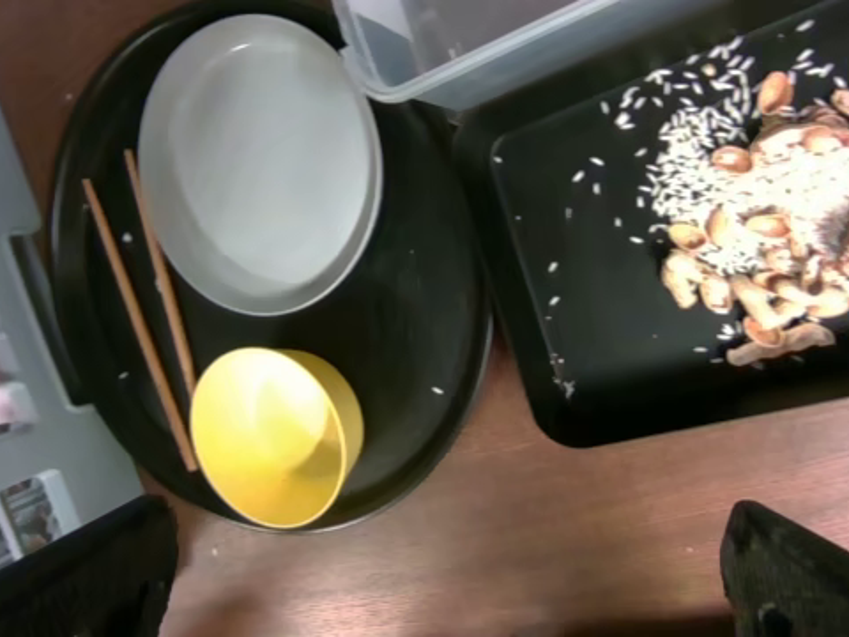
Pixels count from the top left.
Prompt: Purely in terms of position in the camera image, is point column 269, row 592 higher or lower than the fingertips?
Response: Lower

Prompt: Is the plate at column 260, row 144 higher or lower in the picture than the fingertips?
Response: Higher

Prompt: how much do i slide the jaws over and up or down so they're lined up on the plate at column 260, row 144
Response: Left 12.6 centimetres, then up 1.7 centimetres

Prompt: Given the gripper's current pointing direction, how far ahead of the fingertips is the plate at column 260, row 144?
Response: 32.3 centimetres

